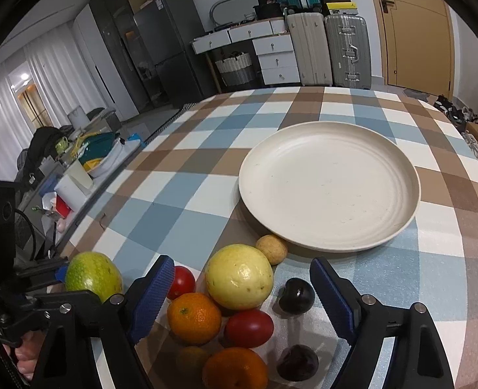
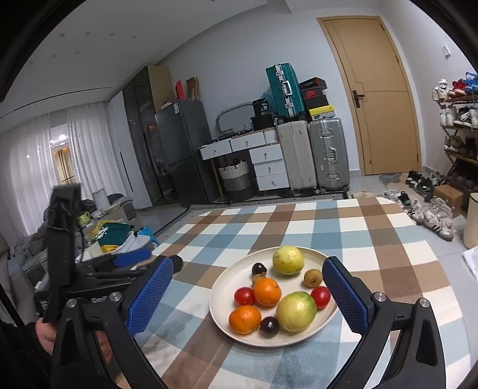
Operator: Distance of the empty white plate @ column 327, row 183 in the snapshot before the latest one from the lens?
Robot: The empty white plate @ column 327, row 183 in the snapshot before the latest one sits about 21.3 cm away.
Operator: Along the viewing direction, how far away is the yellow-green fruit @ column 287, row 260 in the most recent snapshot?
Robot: It's about 28.2 cm away.
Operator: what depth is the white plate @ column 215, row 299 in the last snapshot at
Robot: Somewhere near 26.3 cm.
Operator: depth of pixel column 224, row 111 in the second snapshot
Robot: Depth: 237.8 cm.
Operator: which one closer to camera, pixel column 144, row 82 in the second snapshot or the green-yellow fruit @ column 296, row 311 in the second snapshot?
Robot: I'd say the green-yellow fruit @ column 296, row 311 in the second snapshot.
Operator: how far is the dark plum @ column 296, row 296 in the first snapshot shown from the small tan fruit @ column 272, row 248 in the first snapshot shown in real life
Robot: It comes to 4.5 cm.
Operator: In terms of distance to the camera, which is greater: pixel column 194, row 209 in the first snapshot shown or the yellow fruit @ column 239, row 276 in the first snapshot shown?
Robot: Pixel column 194, row 209 in the first snapshot shown.
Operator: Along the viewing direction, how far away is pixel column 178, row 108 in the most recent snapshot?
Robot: I'd estimate 208.0 cm.
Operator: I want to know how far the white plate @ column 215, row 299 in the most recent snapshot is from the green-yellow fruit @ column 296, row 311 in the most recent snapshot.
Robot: About 13.7 cm.
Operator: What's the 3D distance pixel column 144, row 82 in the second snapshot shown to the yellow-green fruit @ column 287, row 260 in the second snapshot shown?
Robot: Around 342.0 cm.
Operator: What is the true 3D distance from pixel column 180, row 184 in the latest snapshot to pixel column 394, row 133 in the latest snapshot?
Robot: Around 318.0 cm.
